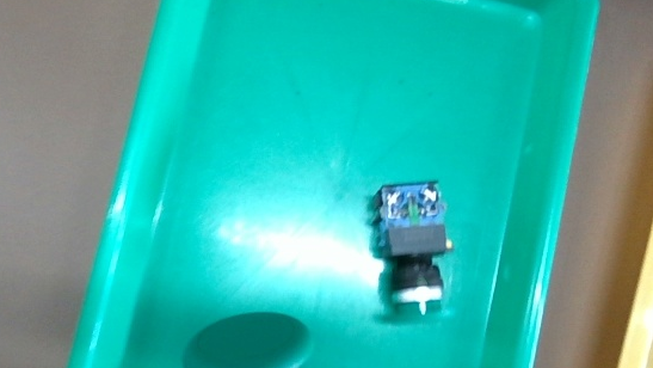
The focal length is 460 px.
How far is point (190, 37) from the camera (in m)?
0.280
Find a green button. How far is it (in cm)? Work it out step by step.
Location: (248, 366)
Edge pixels: (184, 352), (308, 352)
Apparent size = 308 - 184 = 124 px
True size ≈ 4.0 cm
Distance = focal length · true size / apparent size = 460 · 4.0 / 124 = 14.8 cm
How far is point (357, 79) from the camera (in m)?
0.291
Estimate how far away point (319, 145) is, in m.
0.287
